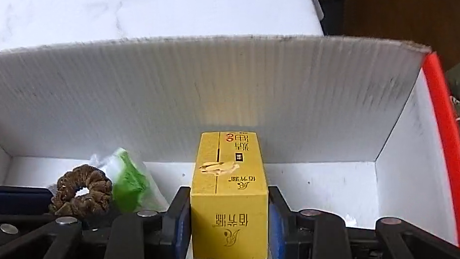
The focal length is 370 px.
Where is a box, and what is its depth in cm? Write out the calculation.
Location: (230, 200)
Endpoints: (190, 197), (268, 197)
Size in the image = 268 - 190 = 78 px
True size ≈ 2.7 cm
Depth = focal length * true size / size in the image = 370 * 2.7 / 78 = 12.8 cm
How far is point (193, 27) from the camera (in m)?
0.321
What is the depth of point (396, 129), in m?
0.190
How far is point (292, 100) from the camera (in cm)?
18.4
